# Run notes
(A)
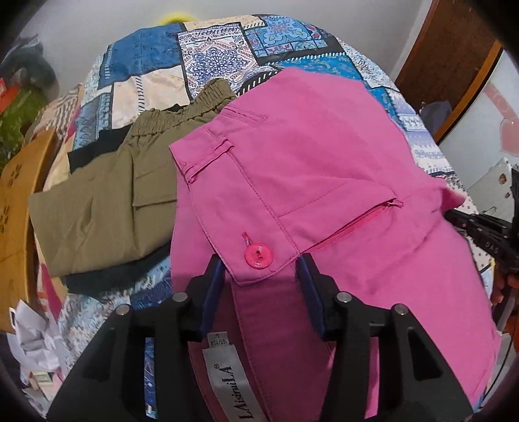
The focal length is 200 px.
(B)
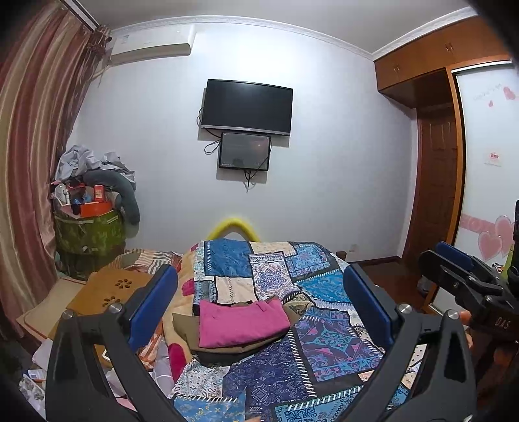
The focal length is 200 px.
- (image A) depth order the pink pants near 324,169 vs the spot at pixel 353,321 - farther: pink pants near 324,169
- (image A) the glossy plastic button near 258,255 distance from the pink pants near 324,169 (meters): 0.080
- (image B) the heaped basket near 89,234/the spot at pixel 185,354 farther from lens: heaped basket near 89,234
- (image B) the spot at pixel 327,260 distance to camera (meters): 0.883
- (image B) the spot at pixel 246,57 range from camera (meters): 1.412
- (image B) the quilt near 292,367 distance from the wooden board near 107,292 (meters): 0.697
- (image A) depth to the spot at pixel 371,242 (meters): 0.116
